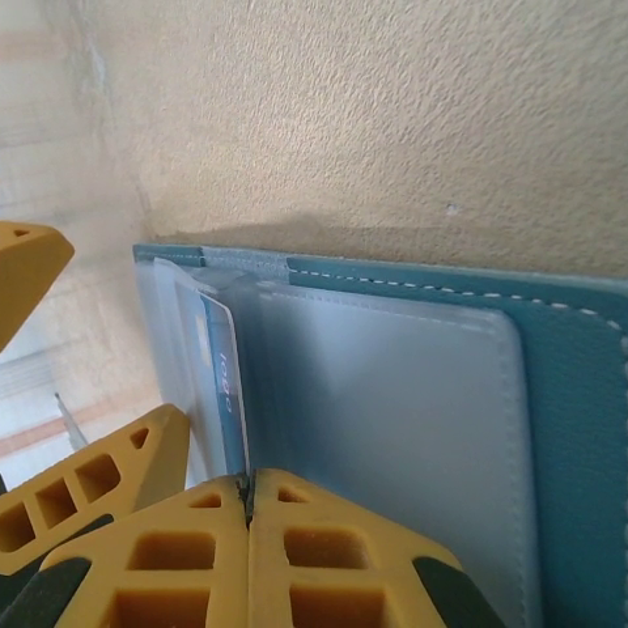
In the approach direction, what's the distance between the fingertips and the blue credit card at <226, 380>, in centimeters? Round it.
approximately 3 centimeters

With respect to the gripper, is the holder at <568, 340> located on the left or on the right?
right

